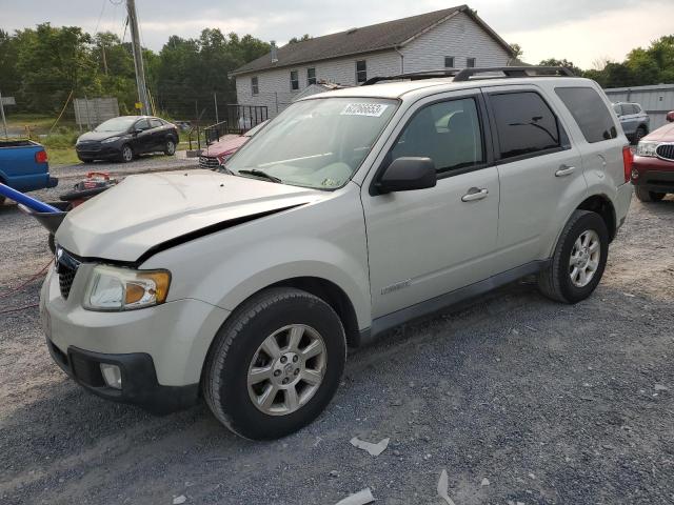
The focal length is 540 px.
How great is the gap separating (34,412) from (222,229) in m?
1.76

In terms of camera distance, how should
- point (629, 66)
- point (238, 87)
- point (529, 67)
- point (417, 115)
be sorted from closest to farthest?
point (417, 115)
point (529, 67)
point (238, 87)
point (629, 66)

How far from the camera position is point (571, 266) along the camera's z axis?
178 inches

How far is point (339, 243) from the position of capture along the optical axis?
2.95m

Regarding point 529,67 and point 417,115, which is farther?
point 529,67

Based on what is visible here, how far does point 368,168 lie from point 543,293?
92.9 inches

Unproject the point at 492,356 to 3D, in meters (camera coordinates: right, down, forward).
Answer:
(1.09, 0.73, 3.80)

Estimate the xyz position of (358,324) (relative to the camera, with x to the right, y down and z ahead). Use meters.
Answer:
(0.13, 0.42, 3.14)

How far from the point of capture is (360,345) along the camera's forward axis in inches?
127

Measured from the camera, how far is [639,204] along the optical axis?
899 cm

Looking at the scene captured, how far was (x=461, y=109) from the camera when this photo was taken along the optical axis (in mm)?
3654

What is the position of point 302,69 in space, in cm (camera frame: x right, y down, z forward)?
(-209, -1115, 3303)

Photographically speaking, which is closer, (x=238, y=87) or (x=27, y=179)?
(x=27, y=179)

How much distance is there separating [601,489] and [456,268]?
60.7 inches

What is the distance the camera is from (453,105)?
142 inches

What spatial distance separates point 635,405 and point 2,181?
9312 mm

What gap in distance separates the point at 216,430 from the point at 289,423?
457mm

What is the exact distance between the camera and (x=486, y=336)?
411cm

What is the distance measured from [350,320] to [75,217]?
1673 millimetres

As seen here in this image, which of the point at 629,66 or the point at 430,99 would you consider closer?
the point at 430,99

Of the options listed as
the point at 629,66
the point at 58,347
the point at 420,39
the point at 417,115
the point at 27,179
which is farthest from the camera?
the point at 629,66

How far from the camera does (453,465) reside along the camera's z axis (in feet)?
8.81

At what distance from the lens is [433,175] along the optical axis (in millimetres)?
3006
